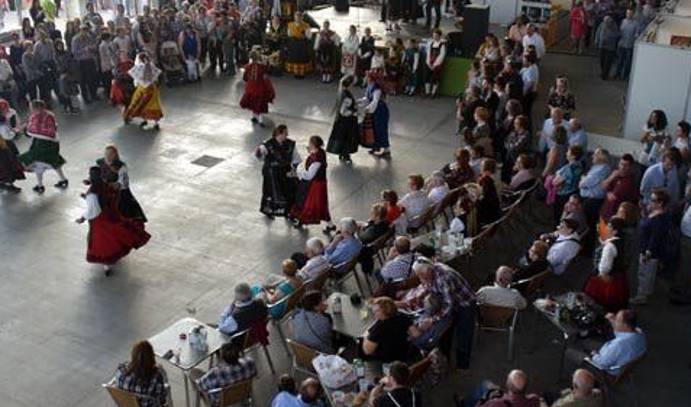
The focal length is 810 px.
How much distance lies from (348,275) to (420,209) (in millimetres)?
1305

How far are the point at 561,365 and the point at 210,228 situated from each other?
5.09 m

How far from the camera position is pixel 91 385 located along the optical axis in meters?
7.80

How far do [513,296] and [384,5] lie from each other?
16424 mm

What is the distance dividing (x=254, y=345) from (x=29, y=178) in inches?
251

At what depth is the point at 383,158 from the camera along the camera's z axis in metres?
13.5

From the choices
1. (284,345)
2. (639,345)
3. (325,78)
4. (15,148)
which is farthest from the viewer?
(325,78)

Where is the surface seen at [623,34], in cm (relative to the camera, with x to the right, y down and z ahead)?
(596, -365, 1760)

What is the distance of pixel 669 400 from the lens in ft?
25.8

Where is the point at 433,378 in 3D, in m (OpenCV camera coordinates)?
(0.84, 1.67, 7.82)

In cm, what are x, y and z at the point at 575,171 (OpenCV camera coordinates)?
(296, -41, 1059)

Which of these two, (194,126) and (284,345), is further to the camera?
(194,126)

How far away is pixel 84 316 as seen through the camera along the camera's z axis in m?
8.94

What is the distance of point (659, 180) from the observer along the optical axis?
10081mm

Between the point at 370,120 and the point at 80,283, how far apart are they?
18.2 feet

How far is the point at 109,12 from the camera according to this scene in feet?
83.5

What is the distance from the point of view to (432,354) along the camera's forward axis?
23.5ft

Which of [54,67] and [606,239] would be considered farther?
[54,67]

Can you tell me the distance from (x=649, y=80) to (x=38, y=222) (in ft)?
32.6

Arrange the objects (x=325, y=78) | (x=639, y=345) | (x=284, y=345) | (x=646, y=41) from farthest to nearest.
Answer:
(x=325, y=78) > (x=646, y=41) > (x=284, y=345) > (x=639, y=345)

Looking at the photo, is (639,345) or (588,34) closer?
(639,345)

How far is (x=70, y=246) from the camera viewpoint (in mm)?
10458

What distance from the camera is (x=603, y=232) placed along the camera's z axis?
9079 millimetres
